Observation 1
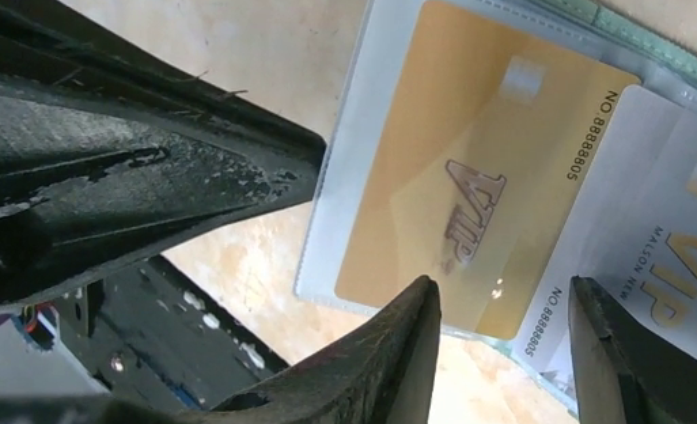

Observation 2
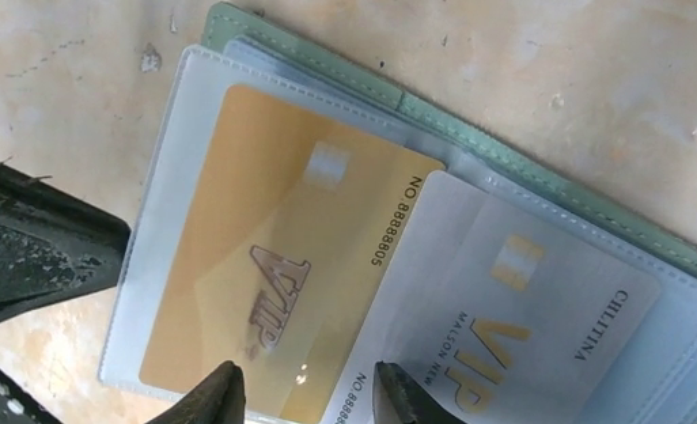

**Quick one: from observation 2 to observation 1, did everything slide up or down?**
up

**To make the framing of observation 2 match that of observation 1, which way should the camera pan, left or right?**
left

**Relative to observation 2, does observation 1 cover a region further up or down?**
down

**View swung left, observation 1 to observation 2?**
no

